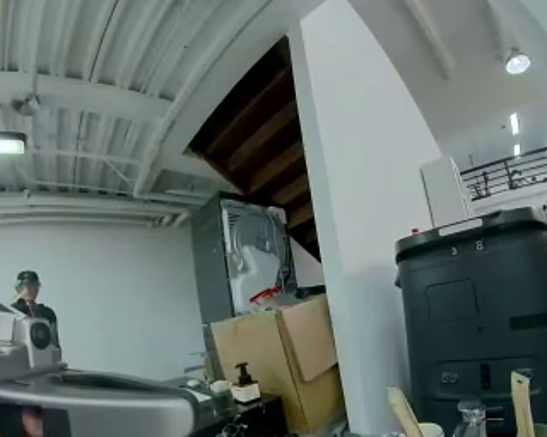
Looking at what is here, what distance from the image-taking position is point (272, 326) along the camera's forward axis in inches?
31.60

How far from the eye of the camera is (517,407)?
0.197m

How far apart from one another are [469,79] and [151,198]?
5.799m

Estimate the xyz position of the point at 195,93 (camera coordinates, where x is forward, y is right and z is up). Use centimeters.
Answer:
(183.1, -54.0, 86.2)

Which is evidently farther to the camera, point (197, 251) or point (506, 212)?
point (197, 251)

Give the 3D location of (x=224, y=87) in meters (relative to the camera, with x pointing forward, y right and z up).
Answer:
(1.805, -0.342, 0.879)

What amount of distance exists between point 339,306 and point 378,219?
0.508m

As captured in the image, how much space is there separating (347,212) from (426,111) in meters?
5.471

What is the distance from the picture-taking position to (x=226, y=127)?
222.4 centimetres

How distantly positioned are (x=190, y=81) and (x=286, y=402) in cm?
189.5

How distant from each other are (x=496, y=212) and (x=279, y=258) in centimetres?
146.5

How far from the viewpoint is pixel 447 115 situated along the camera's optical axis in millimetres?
4728

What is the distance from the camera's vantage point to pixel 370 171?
125.7 centimetres

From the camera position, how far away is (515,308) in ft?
1.575

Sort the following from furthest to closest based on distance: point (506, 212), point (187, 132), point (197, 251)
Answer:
point (187, 132)
point (197, 251)
point (506, 212)

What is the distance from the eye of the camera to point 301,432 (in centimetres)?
69.8

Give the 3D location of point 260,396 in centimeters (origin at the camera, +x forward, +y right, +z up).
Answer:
(77.5, -7.5, -61.3)

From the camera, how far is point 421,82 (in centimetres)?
460.0

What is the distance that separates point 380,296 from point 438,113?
552.2 centimetres

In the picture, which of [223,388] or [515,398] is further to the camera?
[223,388]

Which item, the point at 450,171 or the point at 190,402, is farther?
the point at 450,171

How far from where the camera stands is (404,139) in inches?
74.46

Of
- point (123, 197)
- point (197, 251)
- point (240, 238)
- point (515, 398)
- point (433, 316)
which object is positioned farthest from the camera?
point (123, 197)
